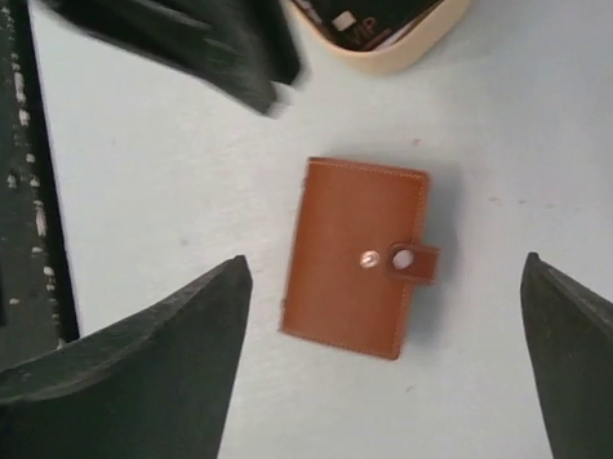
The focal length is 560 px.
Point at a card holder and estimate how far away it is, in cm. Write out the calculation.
Position in the image: (363, 261)
Edges: (348, 349), (380, 165)
Apparent span = sqrt((380 - 348)**2 + (349 - 165)**2) = 187 px
Actual span ~ 10.3 cm
Distance from the camera = focal length * actual span / apparent span = 560 * 10.3 / 187 = 30.8 cm
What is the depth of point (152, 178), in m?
0.366
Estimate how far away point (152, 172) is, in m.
0.366
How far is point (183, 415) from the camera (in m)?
0.102
